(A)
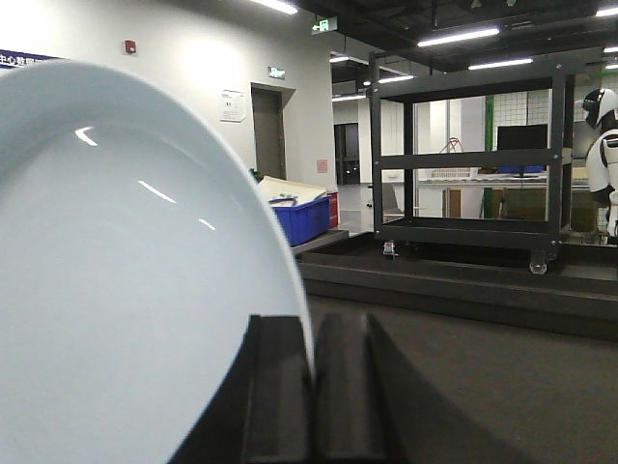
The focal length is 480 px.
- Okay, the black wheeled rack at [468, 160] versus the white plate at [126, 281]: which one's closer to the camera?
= white plate
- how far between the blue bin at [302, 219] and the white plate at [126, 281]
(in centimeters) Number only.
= 173.2
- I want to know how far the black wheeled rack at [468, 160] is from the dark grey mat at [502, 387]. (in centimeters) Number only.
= 105.5
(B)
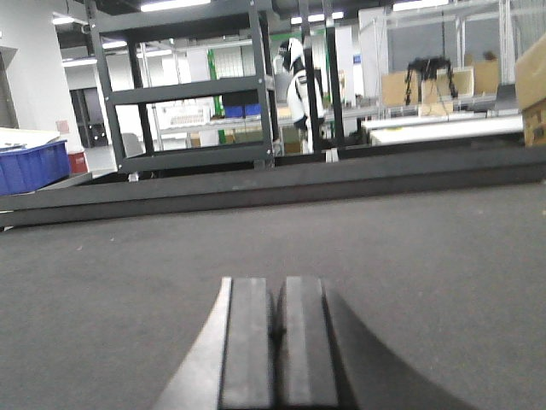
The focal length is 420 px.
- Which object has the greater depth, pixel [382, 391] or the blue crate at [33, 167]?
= blue crate at [33, 167]
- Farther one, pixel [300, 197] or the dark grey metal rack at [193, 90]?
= dark grey metal rack at [193, 90]
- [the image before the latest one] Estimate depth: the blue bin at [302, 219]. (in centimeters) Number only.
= 189.3
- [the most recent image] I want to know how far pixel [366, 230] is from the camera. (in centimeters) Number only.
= 74.0
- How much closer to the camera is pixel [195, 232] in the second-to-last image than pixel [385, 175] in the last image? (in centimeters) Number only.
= 78.5
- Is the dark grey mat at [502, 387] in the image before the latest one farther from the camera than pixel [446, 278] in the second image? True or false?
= true
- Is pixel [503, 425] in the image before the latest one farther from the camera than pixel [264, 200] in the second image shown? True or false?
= false
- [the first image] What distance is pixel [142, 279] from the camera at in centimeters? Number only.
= 16.0
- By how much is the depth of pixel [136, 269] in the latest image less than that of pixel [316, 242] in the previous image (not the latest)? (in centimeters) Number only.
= 130.3
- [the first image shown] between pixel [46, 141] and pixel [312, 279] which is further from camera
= pixel [312, 279]
